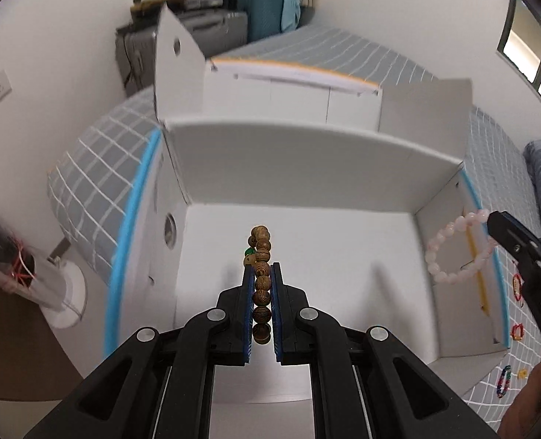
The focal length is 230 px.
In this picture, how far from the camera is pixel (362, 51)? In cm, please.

approx. 72.3 cm

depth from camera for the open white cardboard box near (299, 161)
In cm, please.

approx. 20.6 cm

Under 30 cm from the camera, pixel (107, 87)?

no

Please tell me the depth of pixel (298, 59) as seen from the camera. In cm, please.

approx. 59.9 cm

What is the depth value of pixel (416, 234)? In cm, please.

approx. 28.0 cm

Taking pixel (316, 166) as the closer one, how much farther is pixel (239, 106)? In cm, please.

approx. 13.9 cm

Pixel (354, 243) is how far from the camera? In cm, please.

approx. 26.1 cm

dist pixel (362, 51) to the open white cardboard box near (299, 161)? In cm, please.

approx. 93.5 cm

